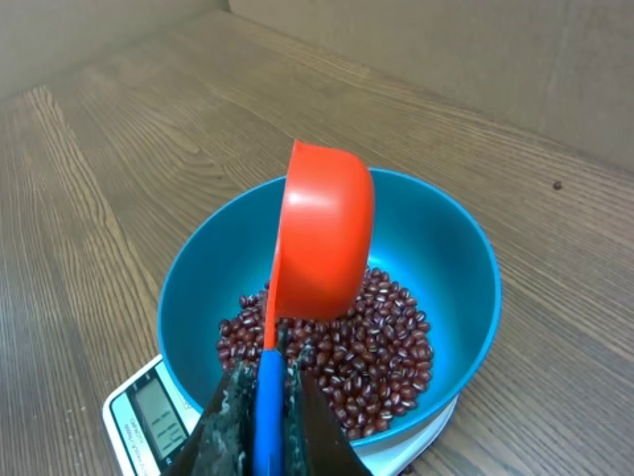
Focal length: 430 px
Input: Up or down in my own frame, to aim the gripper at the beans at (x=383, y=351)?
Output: Down
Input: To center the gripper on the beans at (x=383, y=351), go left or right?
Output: Right
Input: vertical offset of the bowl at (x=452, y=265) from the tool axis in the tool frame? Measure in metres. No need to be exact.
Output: 0.04 meters down
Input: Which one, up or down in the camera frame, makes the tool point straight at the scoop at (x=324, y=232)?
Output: Up
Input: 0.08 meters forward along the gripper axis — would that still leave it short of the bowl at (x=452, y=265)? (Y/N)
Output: Y
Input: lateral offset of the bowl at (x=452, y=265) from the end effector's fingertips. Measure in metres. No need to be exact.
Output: 0.09 meters to the right
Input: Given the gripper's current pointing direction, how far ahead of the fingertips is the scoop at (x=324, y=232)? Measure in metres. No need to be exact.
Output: 0.05 meters
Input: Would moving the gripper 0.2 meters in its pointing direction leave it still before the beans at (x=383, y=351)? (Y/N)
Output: N
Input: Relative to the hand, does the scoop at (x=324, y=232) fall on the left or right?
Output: Right
